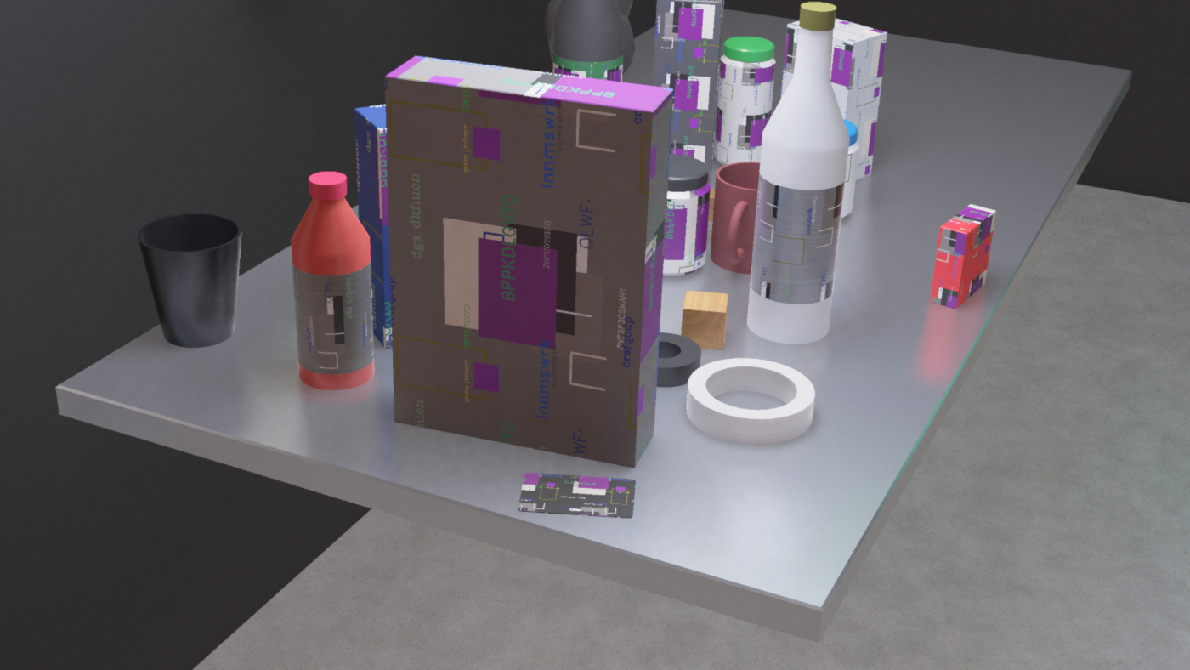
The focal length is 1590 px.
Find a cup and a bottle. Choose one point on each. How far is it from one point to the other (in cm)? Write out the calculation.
Cup: pixel (193, 276), depth ~ 136.3 cm
Bottle: pixel (332, 290), depth ~ 130.1 cm
Offset in the image plane ~ 13.0 cm
Depth offset = 136.3 - 130.1 = 6.2 cm
Total distance = sqrt(offset in the image plane**2 + depth offset**2) = sqrt(13.0**2 + 6.2**2) = 14.4 cm
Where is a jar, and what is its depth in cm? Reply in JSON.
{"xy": [744, 99], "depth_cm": 180.2}
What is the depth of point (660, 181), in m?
1.171
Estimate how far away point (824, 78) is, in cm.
136.1
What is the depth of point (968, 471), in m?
2.680
